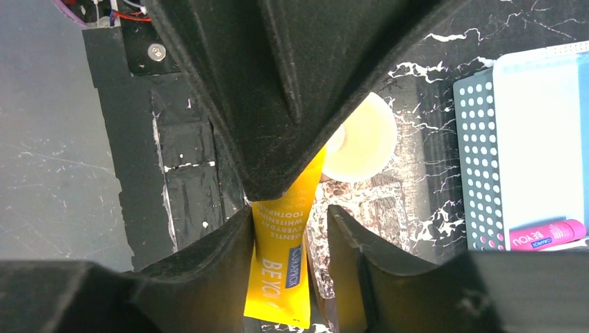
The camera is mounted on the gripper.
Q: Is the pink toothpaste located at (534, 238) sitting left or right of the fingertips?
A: right
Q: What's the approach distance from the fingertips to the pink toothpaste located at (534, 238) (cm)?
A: 10.4cm
